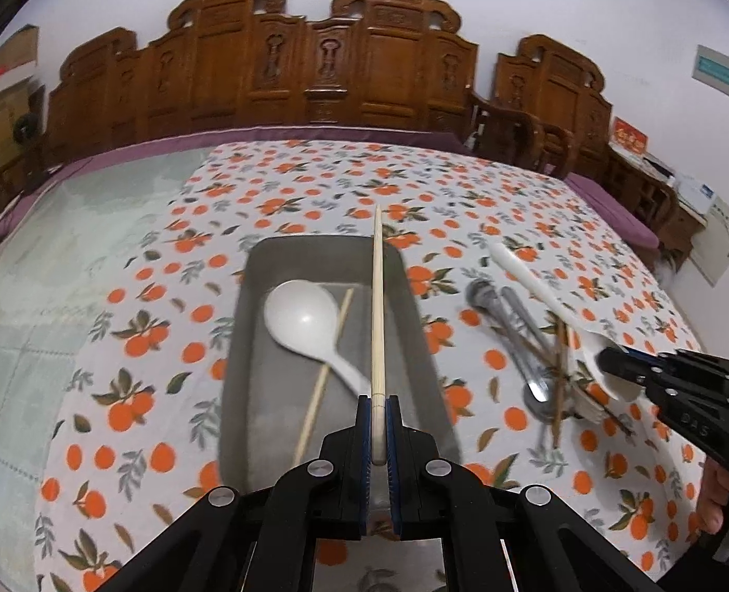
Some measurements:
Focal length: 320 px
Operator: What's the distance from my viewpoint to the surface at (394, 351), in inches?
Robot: Roughly 9.9 inches.
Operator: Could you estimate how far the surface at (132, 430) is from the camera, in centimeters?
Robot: The camera is 17.3 centimeters from the surface at (132, 430).
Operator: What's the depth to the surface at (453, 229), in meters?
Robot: The surface at (453, 229) sits about 0.404 meters away.
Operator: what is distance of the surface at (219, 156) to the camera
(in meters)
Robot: It's roughly 0.538 meters from the lens.
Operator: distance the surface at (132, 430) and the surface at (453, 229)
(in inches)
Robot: Around 16.2 inches, point to point.
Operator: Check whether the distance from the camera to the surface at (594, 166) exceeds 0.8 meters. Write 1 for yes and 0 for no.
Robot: 1
